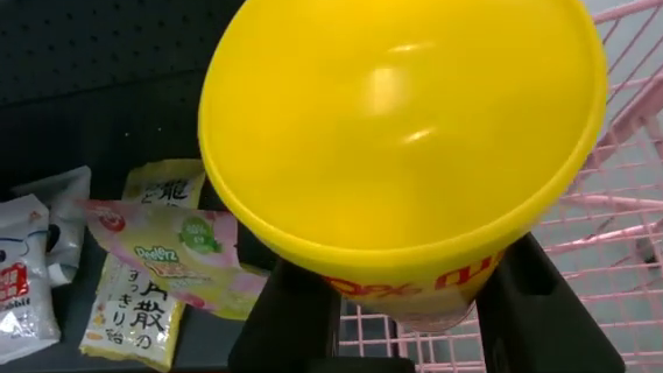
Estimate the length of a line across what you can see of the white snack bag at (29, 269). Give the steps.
Physical size: about 20.8 cm
Edges: (29, 195), (29, 353)
Size in pixels = 353 - 195 = 158 px
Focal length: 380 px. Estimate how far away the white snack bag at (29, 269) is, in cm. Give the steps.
Distance = focal length * physical size / size in pixels = 380 * 20.8 / 158 = 50.0 cm
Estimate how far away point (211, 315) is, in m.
0.462
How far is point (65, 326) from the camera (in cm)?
49.7
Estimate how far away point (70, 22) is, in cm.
33.8
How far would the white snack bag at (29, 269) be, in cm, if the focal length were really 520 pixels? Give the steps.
Distance = focal length * physical size / size in pixels = 520 * 20.8 / 158 = 68.5 cm
